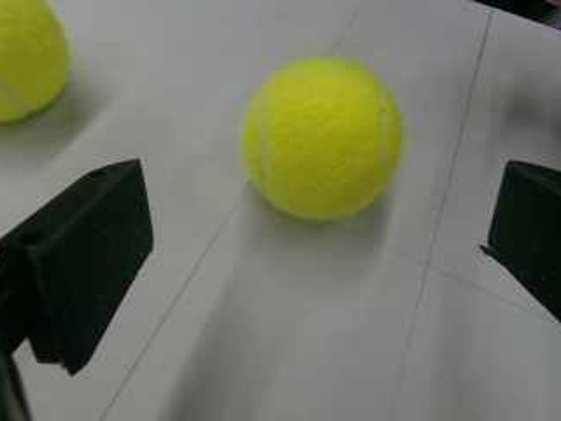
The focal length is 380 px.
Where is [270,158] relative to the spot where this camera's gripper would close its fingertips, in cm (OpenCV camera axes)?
(-1.2, -1.4, 3.0)

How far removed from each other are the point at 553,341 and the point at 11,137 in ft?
0.865

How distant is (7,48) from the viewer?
0.151 metres

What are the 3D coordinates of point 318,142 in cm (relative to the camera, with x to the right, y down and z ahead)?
(1.3, -2.3, 12.9)

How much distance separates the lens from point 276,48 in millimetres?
245

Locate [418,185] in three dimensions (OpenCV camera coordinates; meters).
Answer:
(0.073, -0.013, 0.198)

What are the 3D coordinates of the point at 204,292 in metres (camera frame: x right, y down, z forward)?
(-0.031, 0.033, 0.155)

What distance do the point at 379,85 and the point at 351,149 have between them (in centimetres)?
3.3

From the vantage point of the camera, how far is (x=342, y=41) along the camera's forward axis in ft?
0.844

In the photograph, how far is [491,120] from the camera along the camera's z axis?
0.232 metres

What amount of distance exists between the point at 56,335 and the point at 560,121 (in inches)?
11.42

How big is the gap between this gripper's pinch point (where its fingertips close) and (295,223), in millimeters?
71

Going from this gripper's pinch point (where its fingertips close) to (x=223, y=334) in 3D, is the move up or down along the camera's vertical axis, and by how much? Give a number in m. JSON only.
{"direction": "down", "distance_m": 0.052}

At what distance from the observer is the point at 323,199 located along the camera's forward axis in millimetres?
140

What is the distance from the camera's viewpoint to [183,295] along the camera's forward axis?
6.06 inches

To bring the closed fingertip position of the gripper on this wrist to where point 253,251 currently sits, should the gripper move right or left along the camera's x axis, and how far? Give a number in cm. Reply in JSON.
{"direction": "left", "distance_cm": 2.1}

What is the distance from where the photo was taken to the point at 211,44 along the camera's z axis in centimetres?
23.9

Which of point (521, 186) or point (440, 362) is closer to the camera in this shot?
point (521, 186)

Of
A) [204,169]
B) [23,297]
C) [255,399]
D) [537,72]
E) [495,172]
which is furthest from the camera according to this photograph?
[537,72]

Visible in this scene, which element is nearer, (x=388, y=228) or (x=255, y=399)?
(x=255, y=399)

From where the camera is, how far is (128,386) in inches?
5.30

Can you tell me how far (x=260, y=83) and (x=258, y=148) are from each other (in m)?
0.099

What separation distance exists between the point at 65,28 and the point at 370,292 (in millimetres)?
230

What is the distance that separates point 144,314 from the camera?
14.8cm

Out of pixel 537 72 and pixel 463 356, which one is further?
pixel 537 72

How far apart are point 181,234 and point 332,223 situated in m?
0.069

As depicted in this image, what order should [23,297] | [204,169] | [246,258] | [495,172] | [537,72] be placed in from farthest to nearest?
[537,72]
[495,172]
[204,169]
[246,258]
[23,297]
